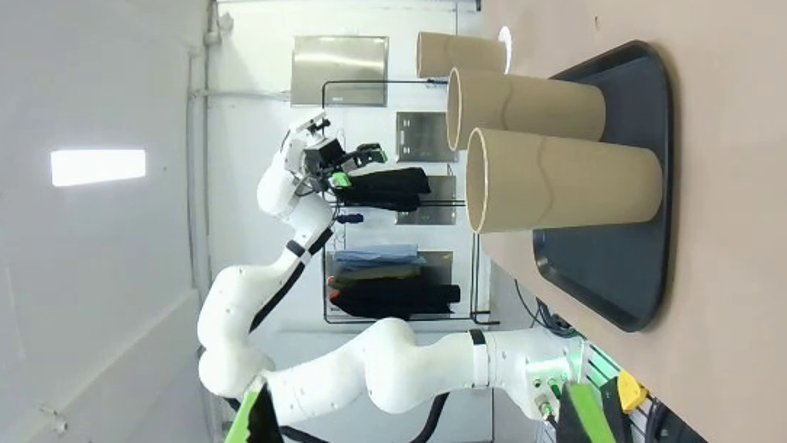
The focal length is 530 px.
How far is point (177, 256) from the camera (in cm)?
363.7
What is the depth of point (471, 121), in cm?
49.3
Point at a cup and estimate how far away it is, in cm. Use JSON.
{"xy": [527, 180], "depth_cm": 38.9}
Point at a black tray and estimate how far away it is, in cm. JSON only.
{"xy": [612, 267], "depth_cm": 50.7}
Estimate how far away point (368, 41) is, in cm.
411.3
